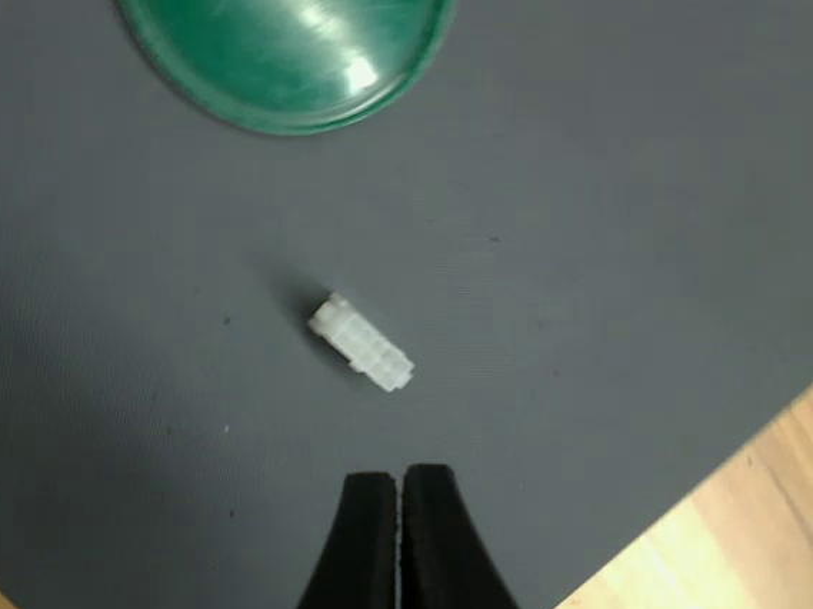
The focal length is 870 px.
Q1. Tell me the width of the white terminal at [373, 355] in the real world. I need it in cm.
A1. 1.2 cm

